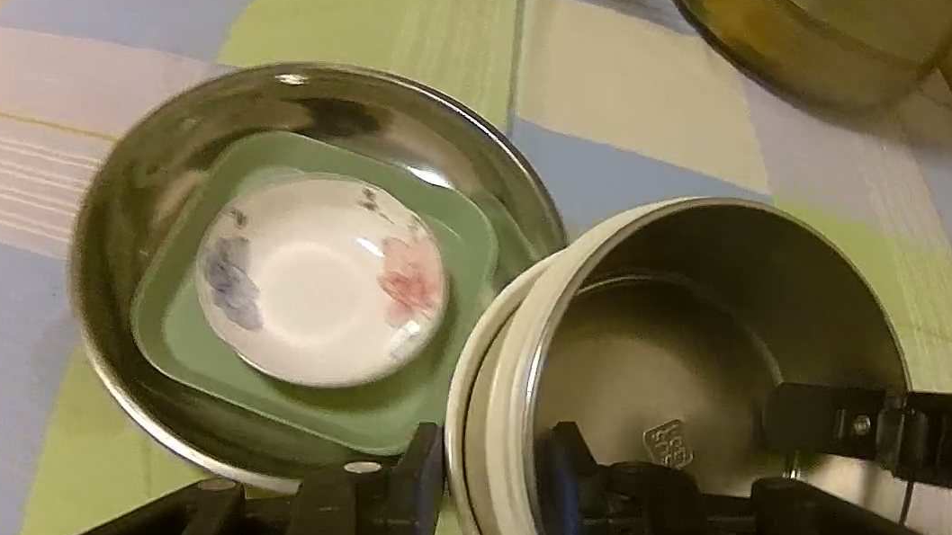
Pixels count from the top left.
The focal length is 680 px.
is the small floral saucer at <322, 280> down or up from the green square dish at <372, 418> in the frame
Up
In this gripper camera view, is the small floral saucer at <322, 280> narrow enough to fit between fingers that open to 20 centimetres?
Yes
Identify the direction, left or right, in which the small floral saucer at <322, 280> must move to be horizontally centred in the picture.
Right
